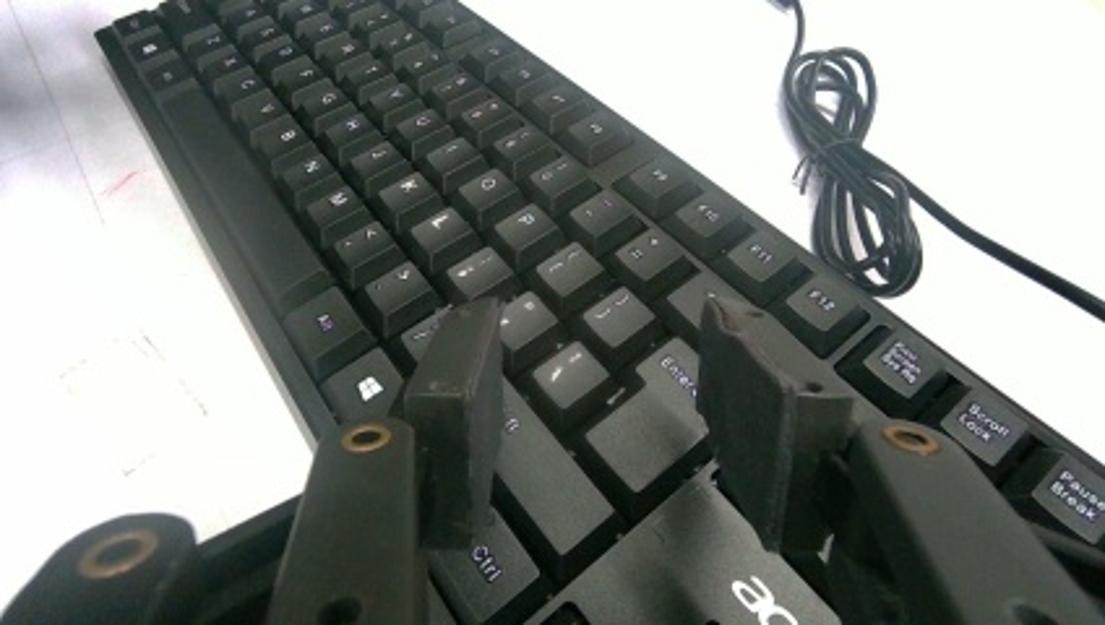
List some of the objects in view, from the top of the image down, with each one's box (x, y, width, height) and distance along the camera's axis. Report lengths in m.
1. black keyboard: [96, 0, 1009, 622]; 0.173 m
2. coiled black cable: [782, 0, 323, 320]; 0.172 m

